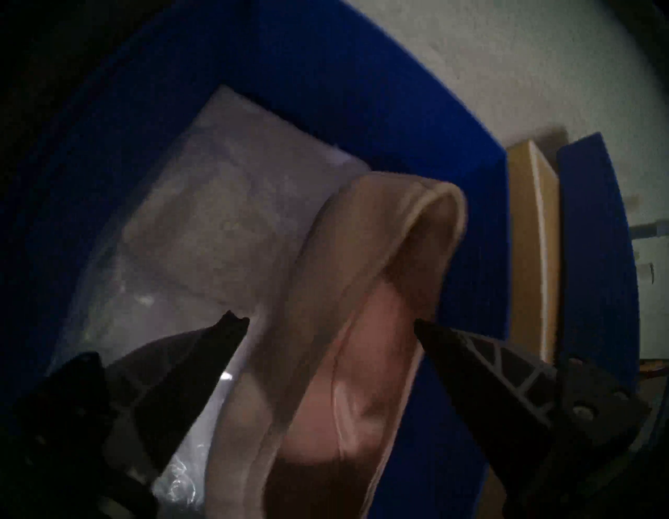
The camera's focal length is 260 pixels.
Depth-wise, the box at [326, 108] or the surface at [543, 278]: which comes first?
the surface at [543, 278]
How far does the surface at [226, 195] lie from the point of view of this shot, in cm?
14.6 centimeters
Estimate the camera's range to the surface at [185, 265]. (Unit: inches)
5.1 inches
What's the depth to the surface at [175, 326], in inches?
4.8 inches
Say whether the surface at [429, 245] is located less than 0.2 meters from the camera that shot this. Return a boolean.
true
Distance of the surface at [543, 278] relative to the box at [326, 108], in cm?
14.7 centimeters
